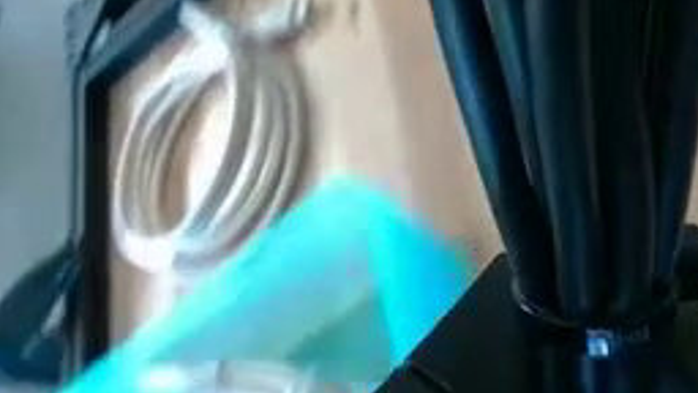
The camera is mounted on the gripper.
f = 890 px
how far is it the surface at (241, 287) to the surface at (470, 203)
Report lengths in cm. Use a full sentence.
The real-world distance between the surface at (241, 287) and the surface at (470, 203) is approximately 10.4 cm.
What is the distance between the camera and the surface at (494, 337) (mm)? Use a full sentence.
In this image, the depth of the surface at (494, 337) is roughly 82 mm.
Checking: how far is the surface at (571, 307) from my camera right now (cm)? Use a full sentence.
The camera is separated from the surface at (571, 307) by 8.2 cm.
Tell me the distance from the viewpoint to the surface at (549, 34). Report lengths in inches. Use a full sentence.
The surface at (549, 34) is at a depth of 2.8 in.
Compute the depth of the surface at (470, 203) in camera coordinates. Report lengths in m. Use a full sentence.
The surface at (470, 203) sits 0.383 m from the camera.
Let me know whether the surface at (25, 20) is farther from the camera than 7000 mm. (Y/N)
N
